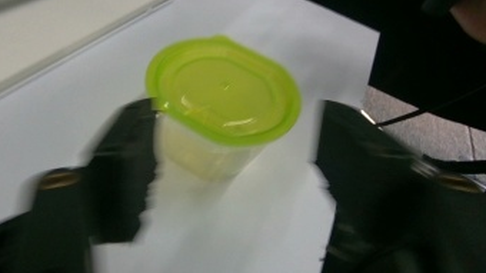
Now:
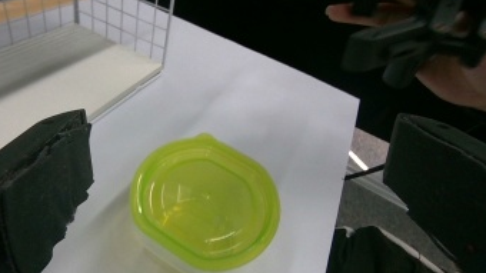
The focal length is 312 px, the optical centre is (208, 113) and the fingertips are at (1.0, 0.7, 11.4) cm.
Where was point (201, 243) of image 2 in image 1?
[221, 126]
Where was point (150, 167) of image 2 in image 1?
[164, 60]
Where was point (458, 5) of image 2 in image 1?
out of view
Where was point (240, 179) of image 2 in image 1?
[258, 77]
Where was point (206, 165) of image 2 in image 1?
[223, 63]
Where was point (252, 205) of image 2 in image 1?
[271, 98]
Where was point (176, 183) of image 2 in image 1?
[192, 76]
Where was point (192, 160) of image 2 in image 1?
[208, 58]
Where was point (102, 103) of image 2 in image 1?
[112, 19]
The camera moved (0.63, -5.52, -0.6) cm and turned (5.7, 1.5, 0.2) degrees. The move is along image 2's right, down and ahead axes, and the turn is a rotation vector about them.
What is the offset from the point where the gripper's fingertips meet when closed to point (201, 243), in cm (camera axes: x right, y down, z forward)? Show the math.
Same point in image 1: (221, 126)
Lens distortion: small
With the camera's turn undone = (221, 126) rotated by (-5.7, -1.5, -0.2) degrees = (213, 157)
Shift in y = 157 - 243 = -86 px
Pixels from centre = 157 - 113 = 44 px
Depth = (focal length · move down - pixels from centre · move ahead) / shift = (312 · (-5.52) - 44 · (-0.6)) / (-86) = (-1722.24 - (-26.4)) / (-86) = -1695.84 / (-86) = 19.7 cm
Right of the camera = (x - centre x) · depth / focal length = (201 - 208) · 19.7 / 312 = -0.4 cm
Down from the camera = (y - centre y) · depth / focal length = (243 - 113) · 19.7 / 312 = 8.2 cm
Offset = (right, down, depth) - fingertips = (-0.4, 8.2, 19.7) - (1.0, 0.7, 11.4) = (-1.4, 7.5, 8.3) cm
Would closing now pinch that exact spot? no
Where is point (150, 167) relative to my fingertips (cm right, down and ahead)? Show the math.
Same point in image 1: (164, 60)
Lens distortion: small
With the camera's turn undone = (164, 60) rotated by (-5.7, -1.5, -0.2) degrees = (156, 92)
Shift in y = 92 - 167 = -75 px
Pixels from centre = 92 - 113 = -21 px
Depth = (focal length · move down - pixels from centre · move ahead) / shift = (312 · (-5.52) - (-21) · (-0.6)) / (-75) = (-1722.24 - 12.6) / (-75) = -1734.84 / (-75) = 23.1 cm
Right of the camera = (x - centre x) · depth / focal length = (150 - 208) · 23.1 / 312 = -4.3 cm
Down from the camera = (y - centre y) · depth / focal length = (167 - 113) · 23.1 / 312 = 4.0 cm
Offset = (right, down, depth) - fingertips = (-4.3, 4.0, 23.1) - (1.0, 0.7, 11.4) = (-5.3, 3.3, 11.7) cm
Would closing now pinch that exact spot? no
